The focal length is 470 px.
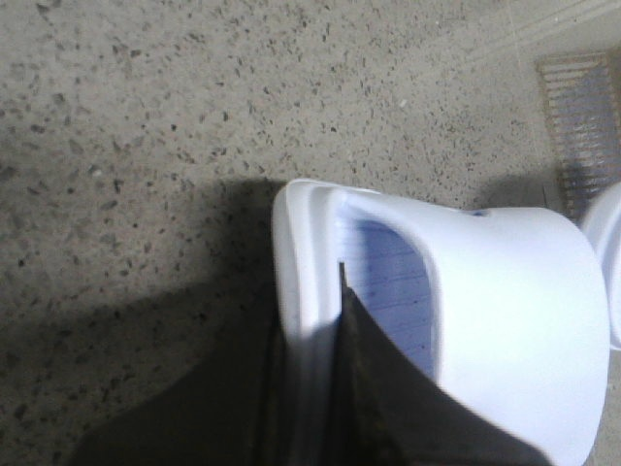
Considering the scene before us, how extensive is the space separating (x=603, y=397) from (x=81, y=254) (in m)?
0.188

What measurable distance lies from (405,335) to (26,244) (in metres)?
0.112

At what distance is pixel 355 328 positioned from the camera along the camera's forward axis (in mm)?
97

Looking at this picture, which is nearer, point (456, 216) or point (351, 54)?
point (456, 216)

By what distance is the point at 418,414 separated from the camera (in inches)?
2.66

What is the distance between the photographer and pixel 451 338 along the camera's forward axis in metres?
0.139

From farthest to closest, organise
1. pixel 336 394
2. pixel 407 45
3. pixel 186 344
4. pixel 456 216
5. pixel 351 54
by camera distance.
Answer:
pixel 407 45 → pixel 351 54 → pixel 456 216 → pixel 186 344 → pixel 336 394

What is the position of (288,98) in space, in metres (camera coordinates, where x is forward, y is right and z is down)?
(0.171, -0.008, -0.040)

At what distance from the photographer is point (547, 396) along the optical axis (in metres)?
0.164

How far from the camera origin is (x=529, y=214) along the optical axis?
196 mm

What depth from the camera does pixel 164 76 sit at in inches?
5.43

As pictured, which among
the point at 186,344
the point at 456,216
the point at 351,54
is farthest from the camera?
the point at 351,54

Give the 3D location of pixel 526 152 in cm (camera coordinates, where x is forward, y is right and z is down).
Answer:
(31.8, 14.3, -3.9)

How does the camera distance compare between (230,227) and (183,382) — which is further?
(230,227)

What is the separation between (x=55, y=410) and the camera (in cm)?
10.3

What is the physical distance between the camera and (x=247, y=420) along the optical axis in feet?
0.204

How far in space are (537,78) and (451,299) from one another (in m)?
0.283

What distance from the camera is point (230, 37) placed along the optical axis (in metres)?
0.158

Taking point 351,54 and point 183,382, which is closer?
point 183,382

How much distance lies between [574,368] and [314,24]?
6.30 inches

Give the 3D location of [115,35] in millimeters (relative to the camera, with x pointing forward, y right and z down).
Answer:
(130, -53, -48)

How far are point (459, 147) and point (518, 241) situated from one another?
0.094 m

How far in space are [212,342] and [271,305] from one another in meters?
0.033
